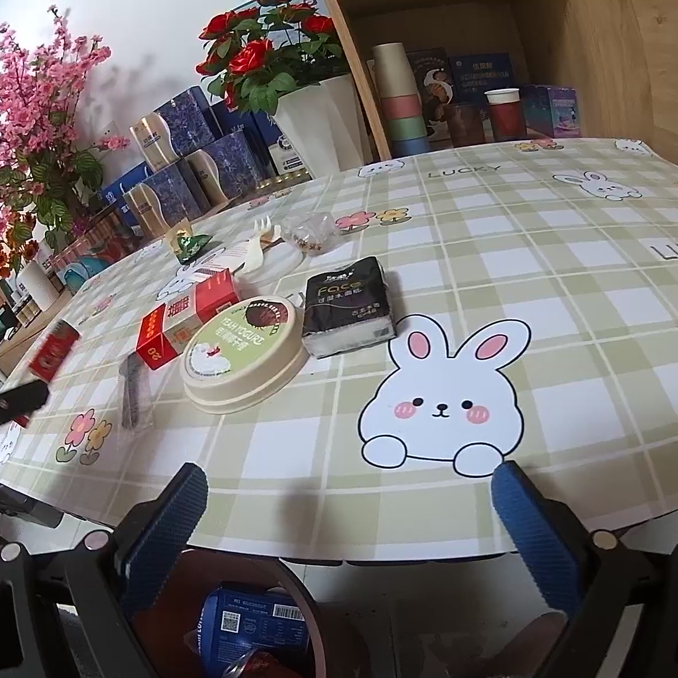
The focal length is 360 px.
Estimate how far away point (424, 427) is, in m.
0.143
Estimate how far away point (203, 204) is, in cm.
78.5
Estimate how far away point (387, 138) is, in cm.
51.2
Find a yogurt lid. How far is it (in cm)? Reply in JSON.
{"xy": [243, 359], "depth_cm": 18.4}
